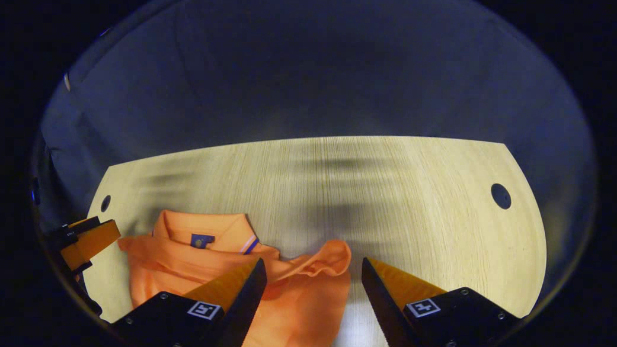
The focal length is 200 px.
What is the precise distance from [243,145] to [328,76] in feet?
0.605

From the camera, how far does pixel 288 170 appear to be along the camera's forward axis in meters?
0.257

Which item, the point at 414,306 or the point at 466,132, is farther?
the point at 466,132

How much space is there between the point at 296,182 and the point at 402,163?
155 mm

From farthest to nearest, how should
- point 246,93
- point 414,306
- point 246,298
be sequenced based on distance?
1. point 246,93
2. point 246,298
3. point 414,306

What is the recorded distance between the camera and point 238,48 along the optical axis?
0.487 ft

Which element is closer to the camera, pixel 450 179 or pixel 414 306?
pixel 414 306

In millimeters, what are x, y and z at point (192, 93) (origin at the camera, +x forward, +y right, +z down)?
(200, -154, -124)

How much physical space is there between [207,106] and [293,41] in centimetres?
15.3

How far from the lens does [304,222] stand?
20.5 centimetres

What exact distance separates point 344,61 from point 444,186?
0.224m

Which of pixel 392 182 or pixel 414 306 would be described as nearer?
pixel 414 306

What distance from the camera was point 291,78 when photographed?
19.1 cm

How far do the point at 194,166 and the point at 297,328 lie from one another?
30.4 centimetres

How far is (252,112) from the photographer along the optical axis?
9.43 inches

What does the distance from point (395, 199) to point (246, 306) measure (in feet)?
0.664

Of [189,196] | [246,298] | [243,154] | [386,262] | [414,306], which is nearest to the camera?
[414,306]

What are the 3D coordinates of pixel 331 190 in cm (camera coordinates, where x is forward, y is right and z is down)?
(23.2, 2.8, 2.3)

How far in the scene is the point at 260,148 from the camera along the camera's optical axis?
29.0 centimetres

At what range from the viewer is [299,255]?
0.181 meters

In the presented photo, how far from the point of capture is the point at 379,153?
0.871ft

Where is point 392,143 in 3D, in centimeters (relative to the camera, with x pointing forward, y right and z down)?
(27.7, 13.2, -5.5)

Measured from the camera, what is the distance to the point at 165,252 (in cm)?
17.6
